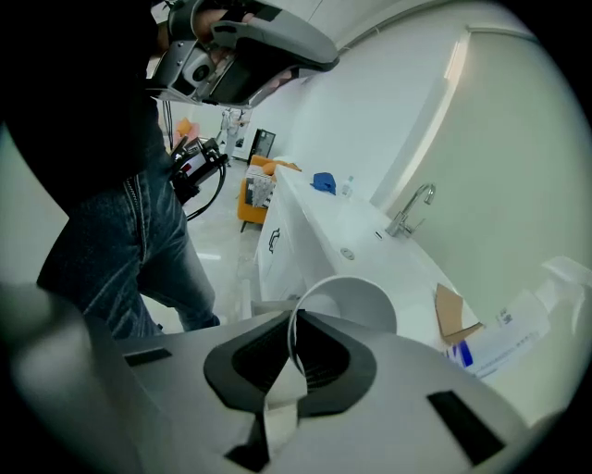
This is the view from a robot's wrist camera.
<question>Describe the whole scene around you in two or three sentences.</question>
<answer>You are in a bright room with white walls, next to a long white counter that has a tap, a blue cloth-like item and some torn-looking packaging on or near it. A person in a dark top and jeans stands on the left, with a grey and black device held up at the top of the view. Further back there is an orange seat with a striped item on it.</answer>
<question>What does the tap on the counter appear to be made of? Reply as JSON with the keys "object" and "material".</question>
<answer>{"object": "tap", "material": "shiny metal"}</answer>
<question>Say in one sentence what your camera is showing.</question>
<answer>A gripper is at a white cup-like object beside a white counter with a sink tap, while a person in jeans stands on the left holding a grey and black device.</answer>
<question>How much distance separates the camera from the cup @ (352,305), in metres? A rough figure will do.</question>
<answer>Approximately 0.12 m</answer>
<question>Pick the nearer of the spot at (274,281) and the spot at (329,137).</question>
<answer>The spot at (274,281)</answer>
